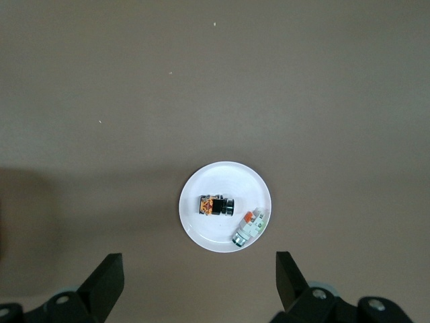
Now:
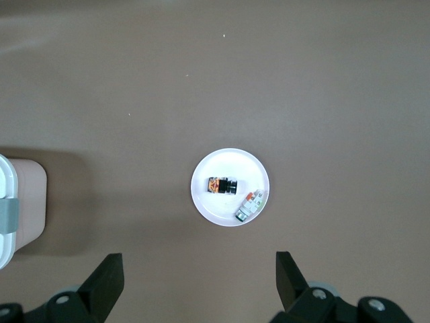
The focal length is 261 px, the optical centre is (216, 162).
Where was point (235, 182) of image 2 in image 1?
[231, 202]
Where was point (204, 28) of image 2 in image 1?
[190, 14]
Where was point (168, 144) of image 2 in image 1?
[150, 157]
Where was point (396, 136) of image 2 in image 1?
[412, 143]
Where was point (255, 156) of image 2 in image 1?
[254, 169]
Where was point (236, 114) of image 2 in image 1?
[231, 119]
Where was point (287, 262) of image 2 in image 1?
on the gripper
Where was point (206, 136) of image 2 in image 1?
[196, 146]
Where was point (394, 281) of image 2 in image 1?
[407, 303]
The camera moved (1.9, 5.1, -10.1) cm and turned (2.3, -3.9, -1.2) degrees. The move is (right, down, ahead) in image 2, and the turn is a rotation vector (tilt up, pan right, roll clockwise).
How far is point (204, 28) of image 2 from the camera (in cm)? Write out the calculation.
Match in image 1: (190, 14)
Lens distortion: small
Corrected for the turn = (190, 14) rotated by (-2.3, 3.9, 1.2) degrees = (211, 28)
Disparity in x = 211 − 204 = 7 px, too small to triangulate
Estimated depth ≈ 61.8 cm
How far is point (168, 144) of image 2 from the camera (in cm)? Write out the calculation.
Match in image 1: (150, 157)
Lens distortion: small
Corrected for the turn = (150, 157) rotated by (-2.3, 3.9, 1.2) degrees = (169, 166)
Disparity in y = 166 − 144 = 22 px
Pixels from centre = 166 − 162 = 4 px
Depth = (focal length × move down − pixels from centre × move ahead) / disparity = (261 × 5.1 − 4 × (-10.1)) / 22 = (1331.1 − (-40.4)) / 22 = 1371.5 / 22 = 62.3 cm
